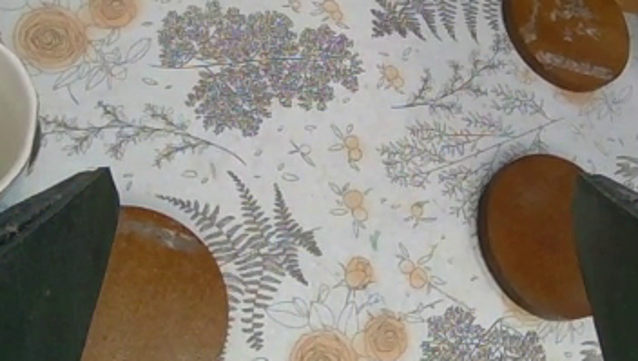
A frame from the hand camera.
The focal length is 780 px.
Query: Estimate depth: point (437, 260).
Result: 0.484 m
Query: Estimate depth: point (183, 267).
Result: 0.416 m
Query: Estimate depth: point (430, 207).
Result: 0.493 m
